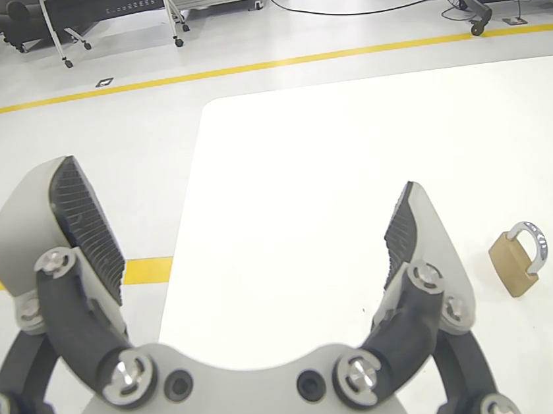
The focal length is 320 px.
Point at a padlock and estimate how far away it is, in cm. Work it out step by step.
Position in the image: (516, 261)
Endpoints: (505, 232), (537, 280)
Span in the image = √((537 − 505)² + (280 − 232)²) = 58 px
Physical span ≈ 4.3 cm
Depth = focal length × physical span / span in the image = 320 × 4.3 / 58 = 23.7 cm
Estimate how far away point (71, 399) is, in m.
0.831
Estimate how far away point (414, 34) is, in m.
2.162
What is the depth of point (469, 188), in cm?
33.4
